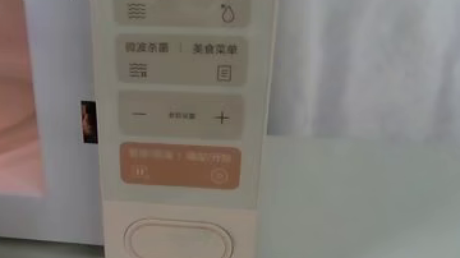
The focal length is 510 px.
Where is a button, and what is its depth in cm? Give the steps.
Position in the image: (179, 243)
Opposite edges: (124, 238), (232, 247)
Size in pixels = sqrt((232 - 124)**2 + (247 - 238)**2) = 108 px
Physical size ~ 5.7 cm
Distance from the camera = focal length * physical size / size in pixels = 510 * 5.7 / 108 = 26.9 cm
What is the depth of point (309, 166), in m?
0.433
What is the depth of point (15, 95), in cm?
44.6
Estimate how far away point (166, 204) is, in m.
0.255
